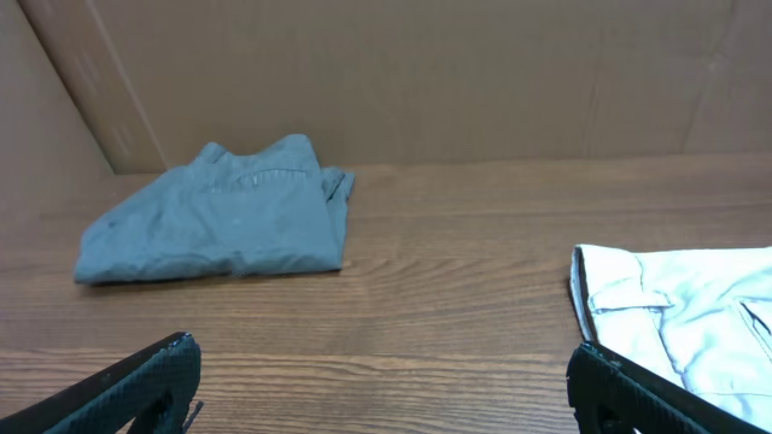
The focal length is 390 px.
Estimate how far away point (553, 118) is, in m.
0.555
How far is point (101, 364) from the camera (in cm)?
31.1
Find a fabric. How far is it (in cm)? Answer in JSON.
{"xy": [237, 215], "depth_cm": 44.0}
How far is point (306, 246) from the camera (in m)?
0.386
